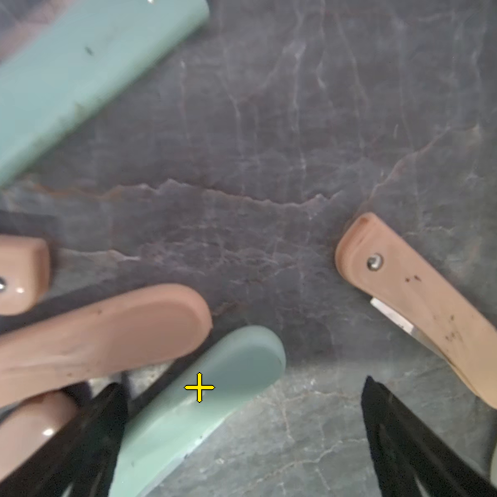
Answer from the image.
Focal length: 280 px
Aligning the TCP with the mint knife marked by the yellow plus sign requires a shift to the left.
